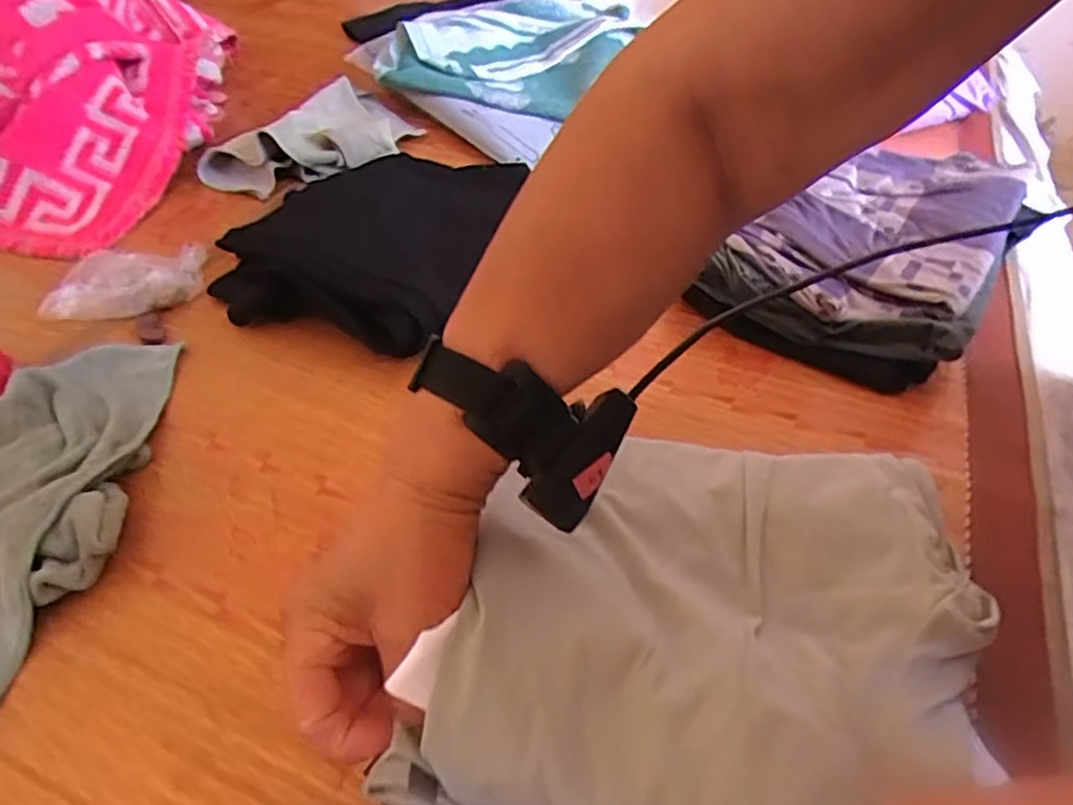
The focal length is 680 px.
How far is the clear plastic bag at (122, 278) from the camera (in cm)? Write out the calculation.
Endpoints: (45, 296), (203, 285)
Physical size ~ 14.7 cm
Size in the image = sqrt((203 - 45)**2 + (296 - 285)**2) = 158 px
Distance = focal length * physical size / size in the image = 680 * 14.7 / 158 = 63.3 cm
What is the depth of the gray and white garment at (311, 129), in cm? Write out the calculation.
Endpoints: (197, 175), (424, 131)
Physical size ~ 28.3 cm
Size in the image = sqrt((424 - 197)**2 + (175 - 131)**2) = 231 px
Distance = focal length * physical size / size in the image = 680 * 28.3 / 231 = 83.3 cm
